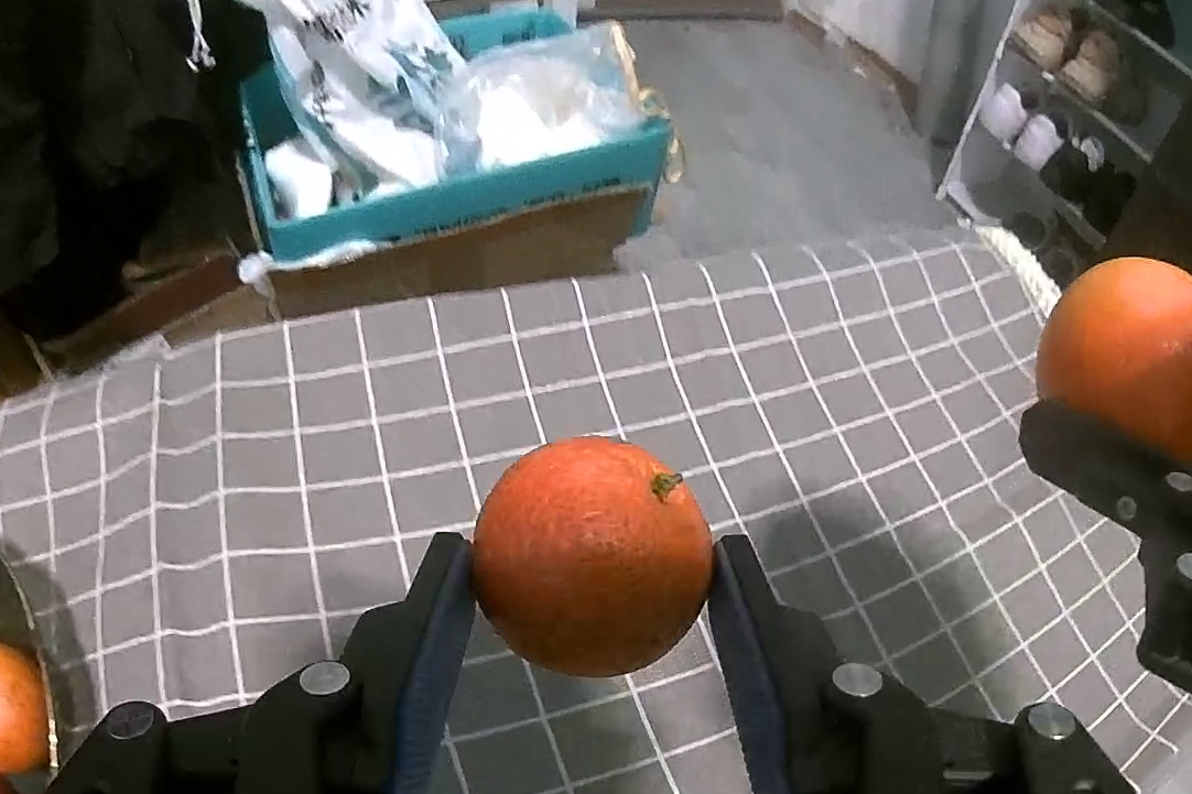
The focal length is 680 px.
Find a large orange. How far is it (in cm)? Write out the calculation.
Pixel: (593, 544)
Opposite edges: (473, 557), (712, 557)
Apparent size = 712 − 473 = 239 px
Actual size ≈ 4.0 cm
Distance from the camera = focal length × actual size / apparent size = 680 × 4.0 / 239 = 11.4 cm
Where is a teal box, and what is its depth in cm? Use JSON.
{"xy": [630, 161], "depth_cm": 56.0}
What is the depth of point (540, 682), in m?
0.269
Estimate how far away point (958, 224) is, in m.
1.155
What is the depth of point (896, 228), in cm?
112.2
